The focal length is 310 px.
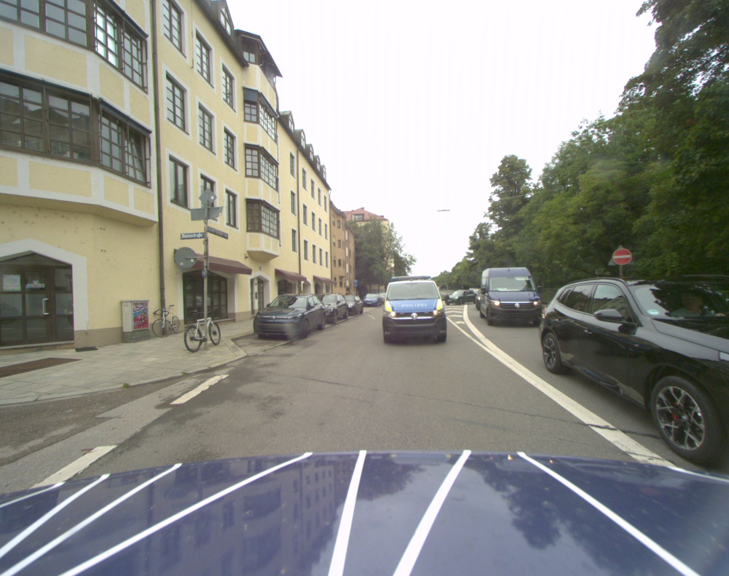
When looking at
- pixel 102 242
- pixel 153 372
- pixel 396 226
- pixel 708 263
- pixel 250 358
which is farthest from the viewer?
pixel 396 226

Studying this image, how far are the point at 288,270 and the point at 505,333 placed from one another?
17.4m

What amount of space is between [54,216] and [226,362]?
6.14 metres

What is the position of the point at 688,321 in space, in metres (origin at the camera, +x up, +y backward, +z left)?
(-0.45, -4.15, -4.37)

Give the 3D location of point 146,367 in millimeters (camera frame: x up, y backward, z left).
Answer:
(-1917, -7404, 5265)

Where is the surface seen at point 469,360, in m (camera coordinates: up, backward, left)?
(-1.72, -7.29, -2.50)

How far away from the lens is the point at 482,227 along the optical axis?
6818 centimetres

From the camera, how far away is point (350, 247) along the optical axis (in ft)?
177

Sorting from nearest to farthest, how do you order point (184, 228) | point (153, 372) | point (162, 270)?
1. point (153, 372)
2. point (162, 270)
3. point (184, 228)

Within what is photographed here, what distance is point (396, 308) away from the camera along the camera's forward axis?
9.18 meters

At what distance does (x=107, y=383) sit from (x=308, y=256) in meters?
24.3

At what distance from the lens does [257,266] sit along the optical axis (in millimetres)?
18968

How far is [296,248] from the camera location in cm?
2671

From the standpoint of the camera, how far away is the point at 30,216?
806 centimetres

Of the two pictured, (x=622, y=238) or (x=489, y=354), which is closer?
(x=489, y=354)

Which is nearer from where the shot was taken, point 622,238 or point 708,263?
point 708,263

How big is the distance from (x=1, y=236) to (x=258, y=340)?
7094 mm

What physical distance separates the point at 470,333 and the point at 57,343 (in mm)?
13052

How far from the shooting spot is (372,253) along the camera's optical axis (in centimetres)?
5793

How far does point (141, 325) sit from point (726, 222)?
78.5 ft

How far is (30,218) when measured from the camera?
8.05 meters

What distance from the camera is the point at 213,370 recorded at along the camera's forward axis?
722 cm

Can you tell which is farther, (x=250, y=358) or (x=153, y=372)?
(x=250, y=358)
